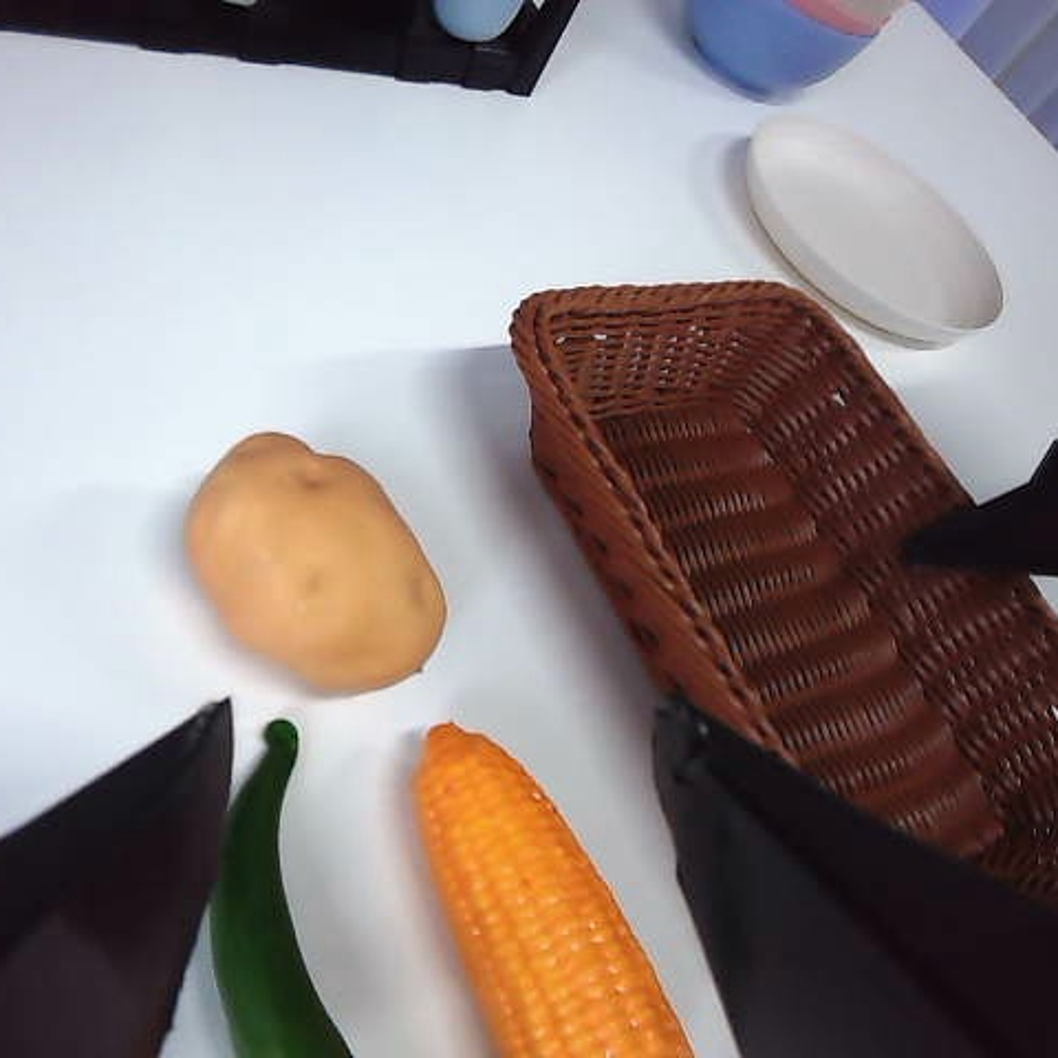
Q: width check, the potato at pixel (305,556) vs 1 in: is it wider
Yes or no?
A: Yes
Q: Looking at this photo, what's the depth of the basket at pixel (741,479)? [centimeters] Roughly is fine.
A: About 46 cm
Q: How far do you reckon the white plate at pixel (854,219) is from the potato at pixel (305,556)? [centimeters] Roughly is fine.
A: About 56 cm
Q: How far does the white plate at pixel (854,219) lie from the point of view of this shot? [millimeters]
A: About 696 mm
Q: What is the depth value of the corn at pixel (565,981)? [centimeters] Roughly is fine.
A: About 26 cm
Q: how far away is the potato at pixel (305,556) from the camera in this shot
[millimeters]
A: About 299 mm
